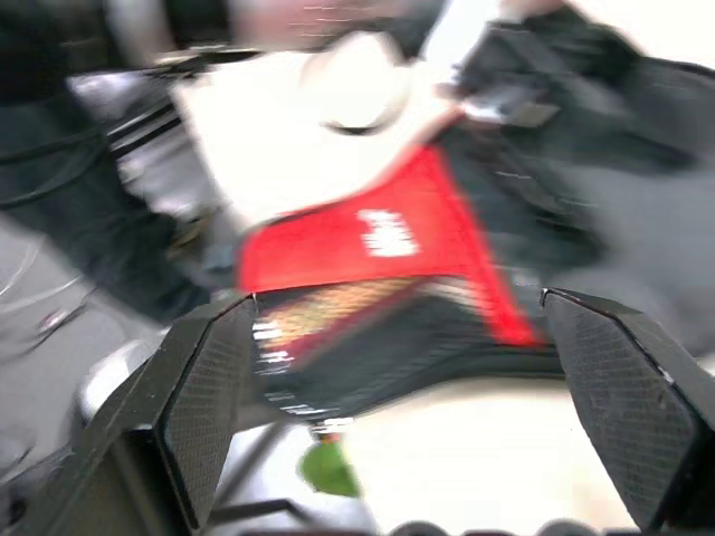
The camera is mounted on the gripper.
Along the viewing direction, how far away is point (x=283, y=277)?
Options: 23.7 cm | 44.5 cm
23.7 cm
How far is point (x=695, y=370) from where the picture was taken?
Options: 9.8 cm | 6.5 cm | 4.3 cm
6.5 cm
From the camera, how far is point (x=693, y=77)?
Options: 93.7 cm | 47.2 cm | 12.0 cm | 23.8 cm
23.8 cm
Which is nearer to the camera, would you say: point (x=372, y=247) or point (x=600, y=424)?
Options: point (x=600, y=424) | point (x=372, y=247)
point (x=600, y=424)
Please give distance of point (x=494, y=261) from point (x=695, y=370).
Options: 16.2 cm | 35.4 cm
16.2 cm
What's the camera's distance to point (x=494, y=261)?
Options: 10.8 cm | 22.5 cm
22.5 cm
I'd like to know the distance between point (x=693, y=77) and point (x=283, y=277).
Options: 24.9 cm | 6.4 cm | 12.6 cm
24.9 cm
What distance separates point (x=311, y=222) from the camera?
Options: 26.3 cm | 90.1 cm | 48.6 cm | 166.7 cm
26.3 cm
